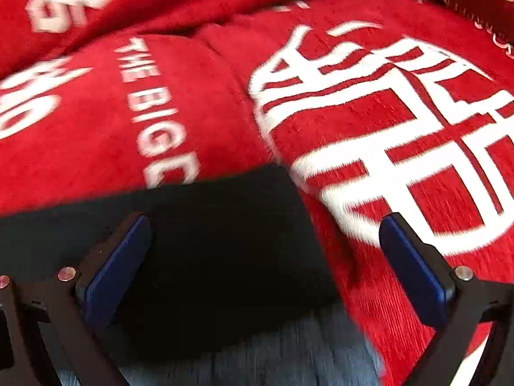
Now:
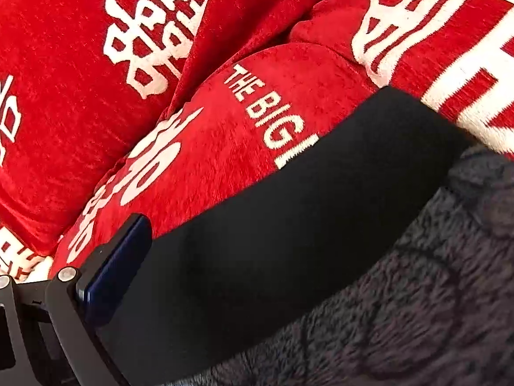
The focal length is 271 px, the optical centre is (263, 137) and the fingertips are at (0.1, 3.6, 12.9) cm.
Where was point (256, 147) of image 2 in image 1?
[129, 145]
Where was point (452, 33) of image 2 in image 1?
[349, 116]
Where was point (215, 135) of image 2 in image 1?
[94, 110]
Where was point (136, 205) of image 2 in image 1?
out of view
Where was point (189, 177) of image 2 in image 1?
[58, 147]
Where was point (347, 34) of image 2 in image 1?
[253, 62]
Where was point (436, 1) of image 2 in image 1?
[348, 78]
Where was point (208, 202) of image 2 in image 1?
[71, 188]
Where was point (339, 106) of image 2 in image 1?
[219, 136]
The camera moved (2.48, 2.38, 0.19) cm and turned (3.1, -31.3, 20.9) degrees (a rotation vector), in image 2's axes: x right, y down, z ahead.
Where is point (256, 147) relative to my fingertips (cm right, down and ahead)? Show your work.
Match in image 1: (129, 145)
Lens distortion: too large to triangulate
Depth by eye ≈ 21.2 cm
Right of the camera = (x − centre x) × depth ÷ focal length = (256 − 263) × 21.2 ÷ 271 = -0.5 cm
Down from the camera = (y − centre y) × depth ÷ focal length = (147 − 137) × 21.2 ÷ 271 = 0.8 cm
From the fingertips = (right, down, depth) − fingertips = (-0.5, 0.8, 21.2) − (0.1, 3.6, 12.9) = (-0.6, -2.8, 8.3) cm
Between the fingers? no
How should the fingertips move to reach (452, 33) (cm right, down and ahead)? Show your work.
Match in image 1: (349, 116)
Lens distortion: too large to triangulate
Depth by eye ≈ 15.1 cm
Right of the camera ≈ 13.8 cm
Down from the camera ≈ -7.6 cm
From the fingertips = (right, down, depth) − fingertips = (13.8, -7.6, 15.1) − (0.1, 3.6, 12.9) = (13.7, -11.2, 2.2) cm
Between the fingers? no
